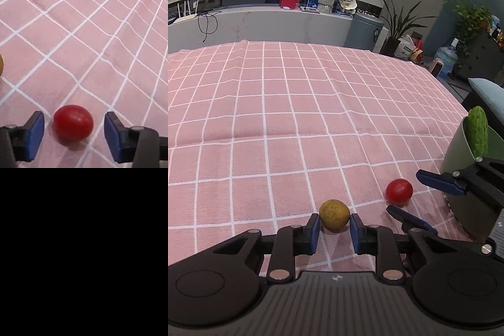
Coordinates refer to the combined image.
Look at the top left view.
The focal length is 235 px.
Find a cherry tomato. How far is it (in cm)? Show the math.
Pixel: (73, 122)
Endpoints: (52, 124), (94, 124)
Apparent size = 94 - 52 = 42 px
Physical size ≈ 3.1 cm
Depth = focal length * physical size / apparent size = 235 * 3.1 / 42 = 17.3 cm
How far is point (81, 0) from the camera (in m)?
0.303
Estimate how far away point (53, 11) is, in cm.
26.2
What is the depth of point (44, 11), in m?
0.258
